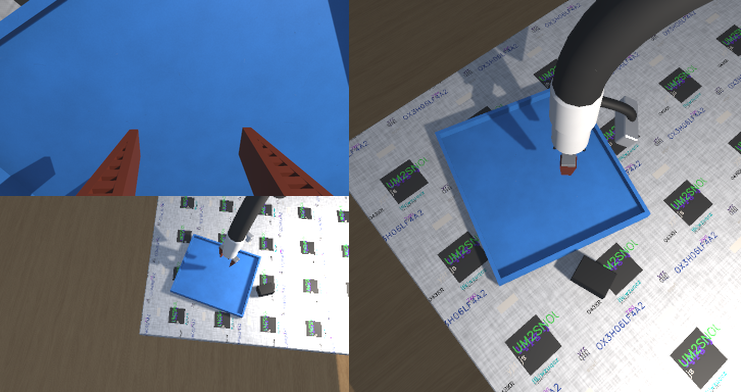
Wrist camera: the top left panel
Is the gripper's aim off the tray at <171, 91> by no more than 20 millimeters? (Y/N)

Y

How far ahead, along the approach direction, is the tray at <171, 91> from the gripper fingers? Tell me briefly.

57 millimeters.

